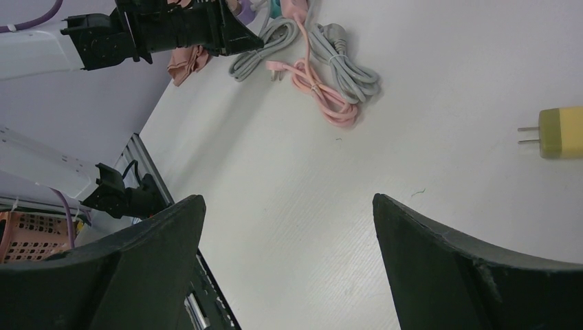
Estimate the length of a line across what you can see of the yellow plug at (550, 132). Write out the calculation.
Physical size: about 4.3 cm
Edges: (550, 109), (550, 157)
Size in pixels = 157 - 109 = 48 px
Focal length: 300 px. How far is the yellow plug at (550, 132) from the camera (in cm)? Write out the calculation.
Depth = focal length * physical size / size in pixels = 300 * 4.3 / 48 = 26.9 cm
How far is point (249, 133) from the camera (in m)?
0.553
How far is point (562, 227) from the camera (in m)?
0.255
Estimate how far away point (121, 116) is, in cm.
84.8
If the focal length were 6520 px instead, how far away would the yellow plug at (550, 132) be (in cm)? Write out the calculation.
Depth = focal length * physical size / size in pixels = 6520 * 4.3 / 48 = 584.1 cm
